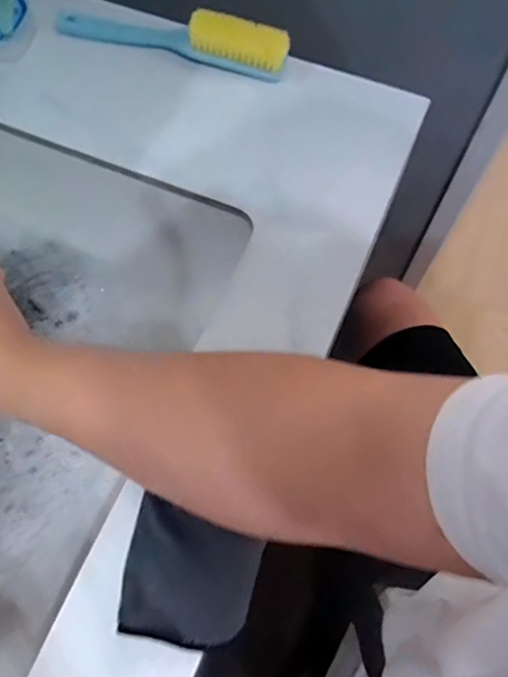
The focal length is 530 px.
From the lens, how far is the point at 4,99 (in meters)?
0.49

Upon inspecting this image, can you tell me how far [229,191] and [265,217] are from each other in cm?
4.0

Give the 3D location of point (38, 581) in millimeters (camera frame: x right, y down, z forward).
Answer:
(-170, 192, 421)

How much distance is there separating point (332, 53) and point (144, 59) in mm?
295

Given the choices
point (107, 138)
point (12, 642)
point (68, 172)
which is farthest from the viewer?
point (68, 172)

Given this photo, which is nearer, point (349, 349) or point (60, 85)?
point (60, 85)

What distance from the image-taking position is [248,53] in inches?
18.84

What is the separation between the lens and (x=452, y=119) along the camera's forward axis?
26.58 inches

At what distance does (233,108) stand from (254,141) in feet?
0.14

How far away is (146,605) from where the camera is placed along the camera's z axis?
0.33 metres

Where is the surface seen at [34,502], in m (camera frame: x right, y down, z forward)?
(-0.184, 0.137, 0.446)

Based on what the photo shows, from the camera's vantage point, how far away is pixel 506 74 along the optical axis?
1.930 ft

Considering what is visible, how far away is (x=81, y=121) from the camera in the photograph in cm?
47.2

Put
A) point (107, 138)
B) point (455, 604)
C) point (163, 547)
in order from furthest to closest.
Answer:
1. point (107, 138)
2. point (163, 547)
3. point (455, 604)

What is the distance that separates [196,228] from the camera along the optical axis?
0.47 metres

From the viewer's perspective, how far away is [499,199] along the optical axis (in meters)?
1.49

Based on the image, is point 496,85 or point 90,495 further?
point 496,85

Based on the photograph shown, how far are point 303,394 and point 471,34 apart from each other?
0.51 m

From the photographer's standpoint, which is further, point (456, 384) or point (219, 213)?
point (219, 213)

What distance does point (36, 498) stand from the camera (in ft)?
1.47

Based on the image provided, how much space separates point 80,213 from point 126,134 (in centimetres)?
12.6

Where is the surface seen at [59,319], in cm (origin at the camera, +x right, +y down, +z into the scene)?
(-18.6, -1.9, 50.9)

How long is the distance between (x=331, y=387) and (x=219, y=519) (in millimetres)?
102
